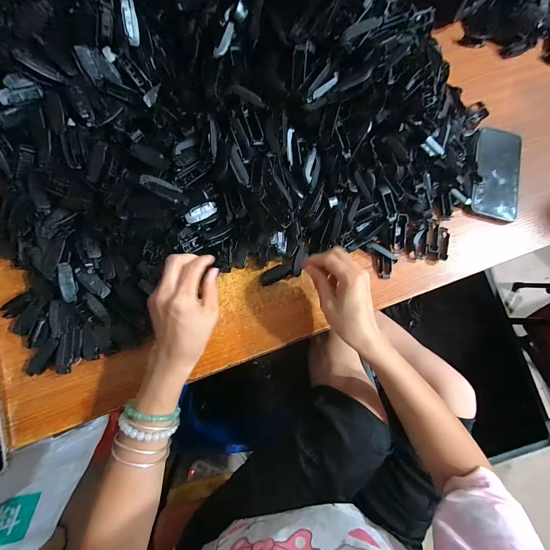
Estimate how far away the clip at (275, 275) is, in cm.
40.8
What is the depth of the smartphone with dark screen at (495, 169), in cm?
45.6
